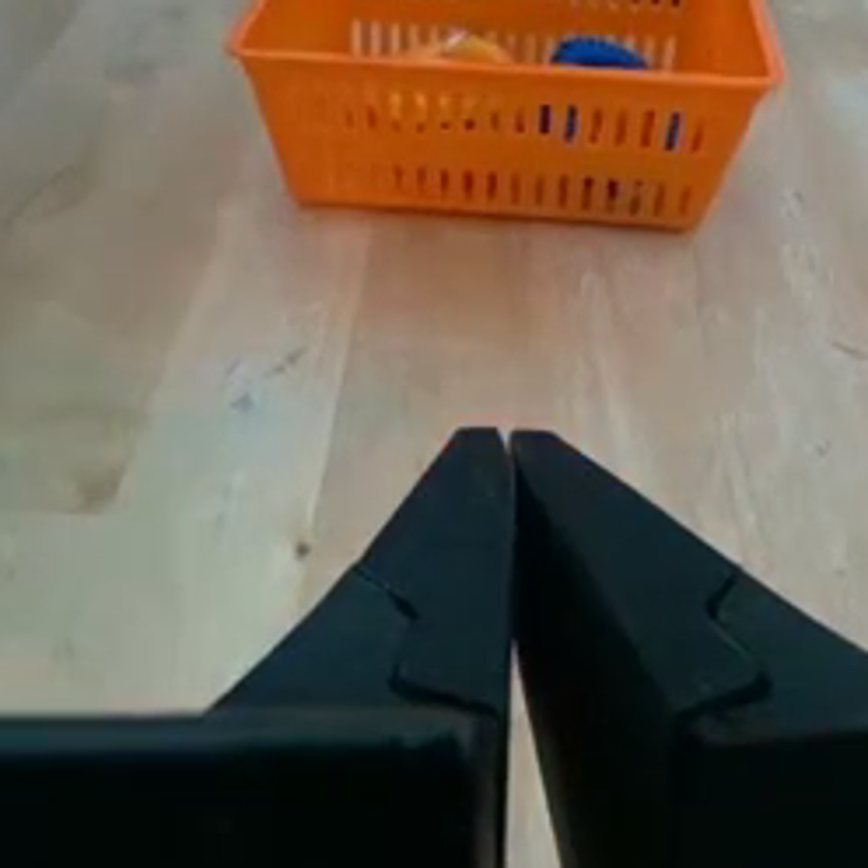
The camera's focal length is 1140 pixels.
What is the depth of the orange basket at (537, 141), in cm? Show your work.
Physical size ≈ 14.9 cm
Edges: (238, 57), (773, 84)
Apparent size = √((773 − 238)² + (84 − 57)²) = 536 px
Depth = focal length × physical size / apparent size = 1140 × 14.9 / 536 = 31.7 cm
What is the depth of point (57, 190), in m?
0.38
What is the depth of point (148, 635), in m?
0.24
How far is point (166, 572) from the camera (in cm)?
25.2
